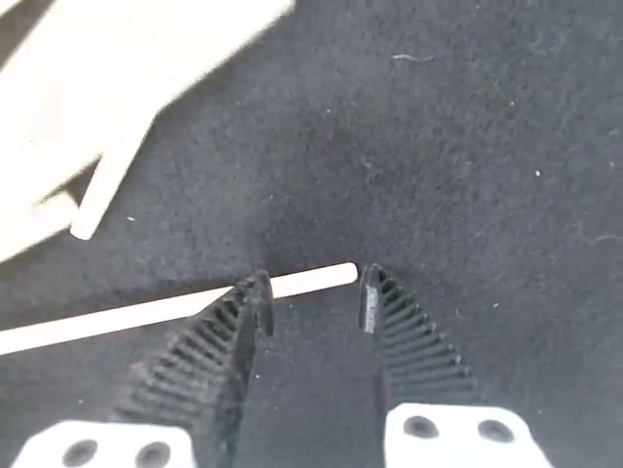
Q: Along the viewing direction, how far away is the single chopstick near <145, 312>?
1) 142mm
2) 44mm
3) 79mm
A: 1
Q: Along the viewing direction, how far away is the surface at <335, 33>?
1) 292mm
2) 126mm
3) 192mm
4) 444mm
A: 2
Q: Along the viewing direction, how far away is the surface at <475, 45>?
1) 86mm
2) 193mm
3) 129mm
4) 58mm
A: 3
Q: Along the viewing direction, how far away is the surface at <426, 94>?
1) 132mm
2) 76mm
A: 1
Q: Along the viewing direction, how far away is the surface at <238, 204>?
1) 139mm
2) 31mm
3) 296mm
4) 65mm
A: 1
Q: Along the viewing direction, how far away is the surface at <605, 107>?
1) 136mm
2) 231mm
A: 1
